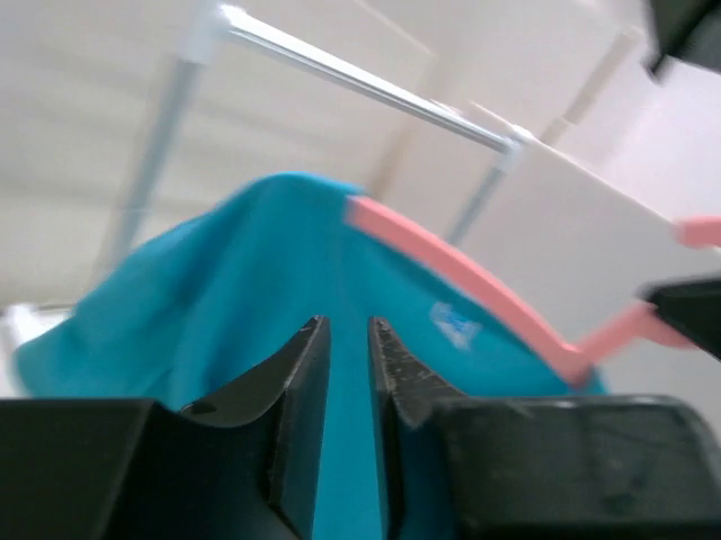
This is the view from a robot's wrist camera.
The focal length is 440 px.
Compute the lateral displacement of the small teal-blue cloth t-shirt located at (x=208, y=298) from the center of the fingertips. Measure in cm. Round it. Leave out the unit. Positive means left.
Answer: +8
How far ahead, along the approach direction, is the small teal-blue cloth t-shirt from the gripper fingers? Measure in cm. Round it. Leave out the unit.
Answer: 7
